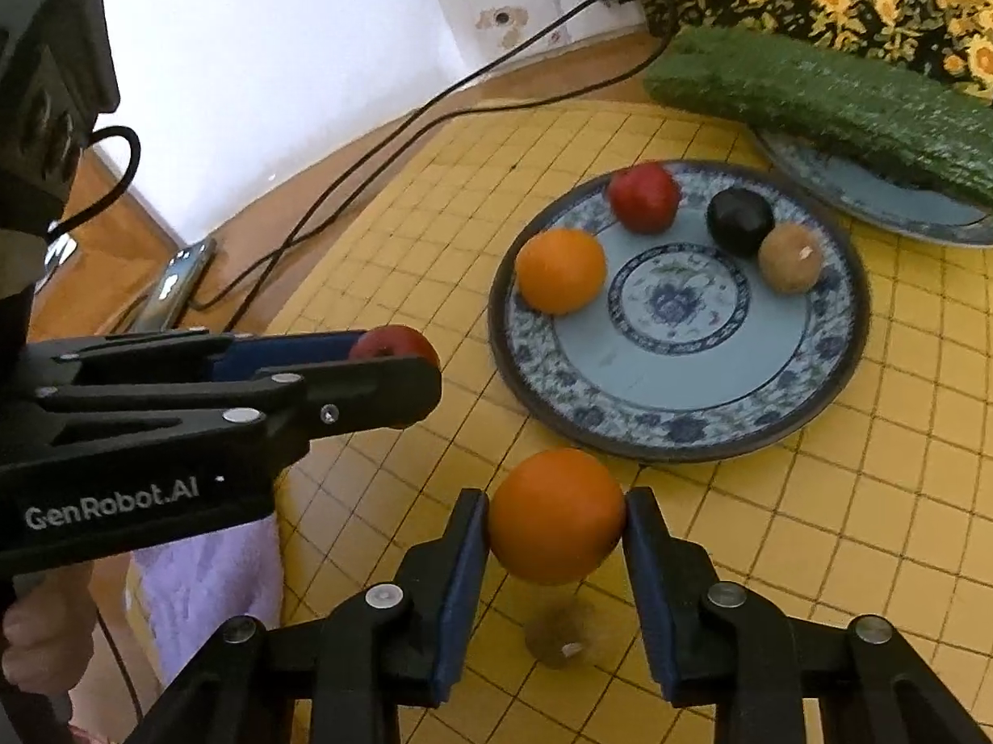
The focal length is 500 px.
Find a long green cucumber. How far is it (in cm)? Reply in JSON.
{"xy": [896, 121], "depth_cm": 15.2}
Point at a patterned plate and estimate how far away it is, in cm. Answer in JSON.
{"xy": [685, 361], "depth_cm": 17.4}
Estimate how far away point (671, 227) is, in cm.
21.0
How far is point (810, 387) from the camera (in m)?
0.15
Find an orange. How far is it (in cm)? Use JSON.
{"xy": [555, 518], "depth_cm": 10.4}
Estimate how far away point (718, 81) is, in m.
0.19
